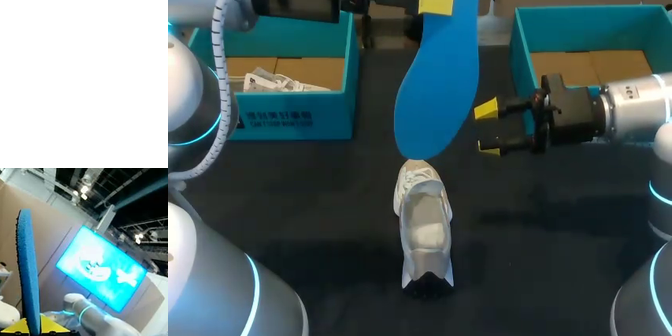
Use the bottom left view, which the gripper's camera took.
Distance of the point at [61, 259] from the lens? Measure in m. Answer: 1.95 meters
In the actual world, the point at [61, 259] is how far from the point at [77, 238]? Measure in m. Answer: 0.34 meters
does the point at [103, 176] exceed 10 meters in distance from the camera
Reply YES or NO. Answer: NO
